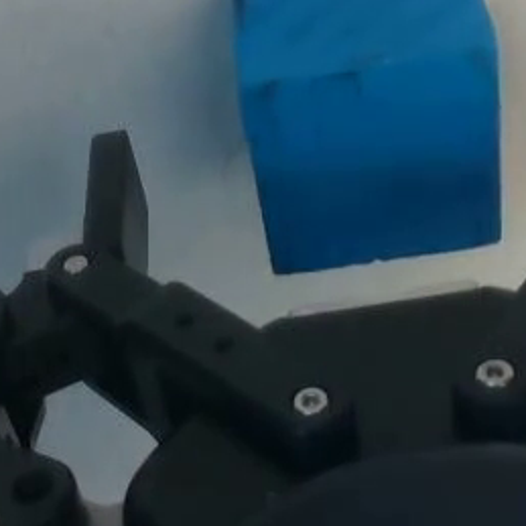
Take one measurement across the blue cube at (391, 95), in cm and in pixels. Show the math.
Physical span ~ 4.8 cm
Edges: (242, 117), (498, 80)
Span in the image = sqrt((498 - 242)**2 + (117 - 80)**2) = 259 px
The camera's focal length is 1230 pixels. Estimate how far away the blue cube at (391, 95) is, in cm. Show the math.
Depth = focal length * physical span / span in the image = 1230 * 4.8 / 259 = 22.8 cm
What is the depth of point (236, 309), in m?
0.341
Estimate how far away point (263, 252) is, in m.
0.327
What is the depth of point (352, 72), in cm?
23.2
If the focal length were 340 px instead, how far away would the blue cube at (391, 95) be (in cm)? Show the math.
Depth = focal length * physical span / span in the image = 340 * 4.8 / 259 = 6.3 cm
